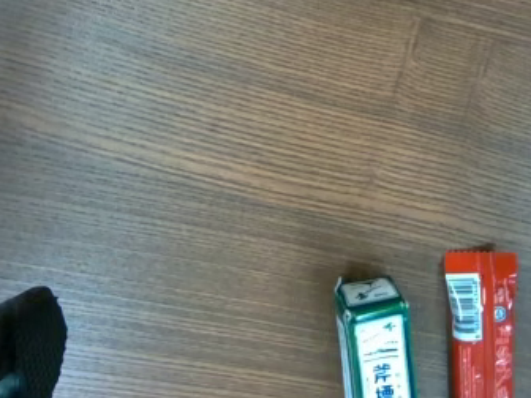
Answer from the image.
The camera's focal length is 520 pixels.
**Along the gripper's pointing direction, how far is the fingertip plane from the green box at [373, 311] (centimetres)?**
Roughly 9.5 centimetres

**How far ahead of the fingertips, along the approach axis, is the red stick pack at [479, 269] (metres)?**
Roughly 0.123 metres

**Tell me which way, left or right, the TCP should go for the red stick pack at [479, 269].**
Right

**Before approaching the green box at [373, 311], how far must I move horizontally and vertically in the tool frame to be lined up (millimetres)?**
Right 24 millimetres; down 95 millimetres

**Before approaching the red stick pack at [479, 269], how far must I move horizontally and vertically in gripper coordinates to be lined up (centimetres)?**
Right 7.7 centimetres; down 9.5 centimetres

